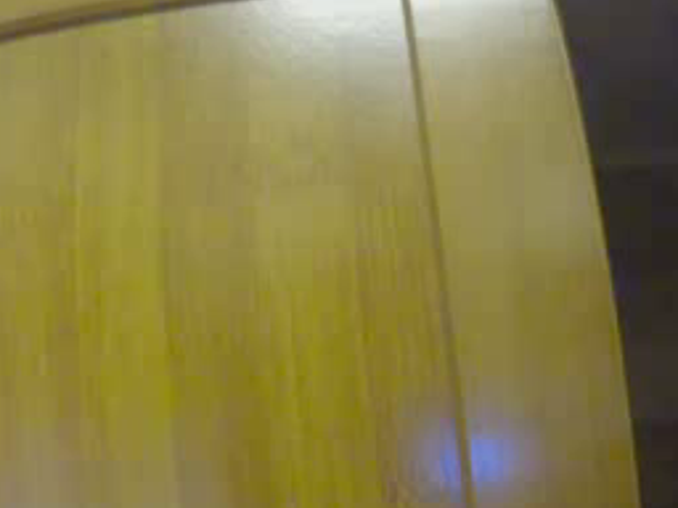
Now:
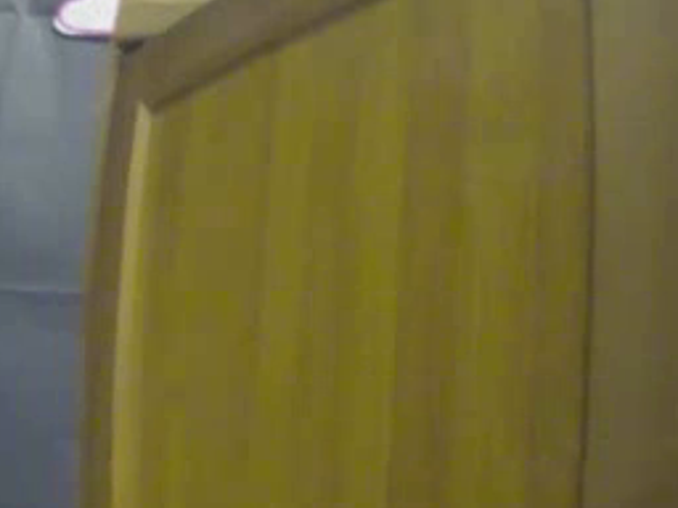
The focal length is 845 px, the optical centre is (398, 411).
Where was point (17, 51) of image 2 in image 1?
out of view
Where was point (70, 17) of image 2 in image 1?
out of view
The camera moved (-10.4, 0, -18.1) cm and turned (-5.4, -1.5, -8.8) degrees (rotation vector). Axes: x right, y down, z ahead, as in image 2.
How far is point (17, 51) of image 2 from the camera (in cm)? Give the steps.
Match in image 1: out of view, so can't triangulate
Estimated depth ≈ 92.4 cm
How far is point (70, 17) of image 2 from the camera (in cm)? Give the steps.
Match in image 1: out of view, so can't triangulate
Estimated depth ≈ 94.9 cm
